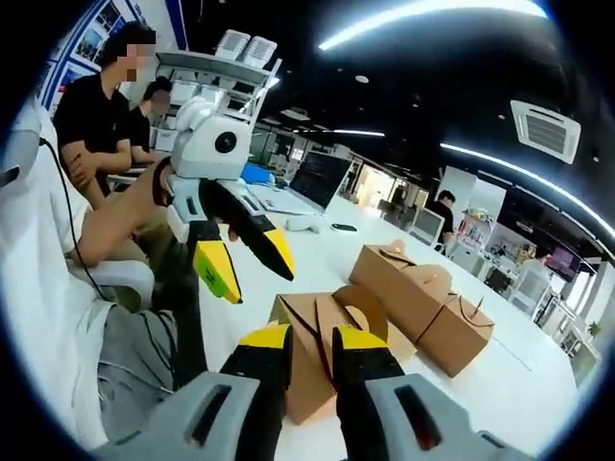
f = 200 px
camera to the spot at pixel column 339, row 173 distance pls 78.2 cm.
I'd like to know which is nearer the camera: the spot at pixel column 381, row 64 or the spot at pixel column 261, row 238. The spot at pixel column 261, row 238.
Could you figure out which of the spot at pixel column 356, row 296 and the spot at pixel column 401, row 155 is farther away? The spot at pixel column 401, row 155.
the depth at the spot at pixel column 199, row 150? 15.2 cm.
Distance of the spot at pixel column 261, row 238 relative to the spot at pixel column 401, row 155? 572.0 cm.
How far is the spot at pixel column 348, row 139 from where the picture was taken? 509.7 cm.
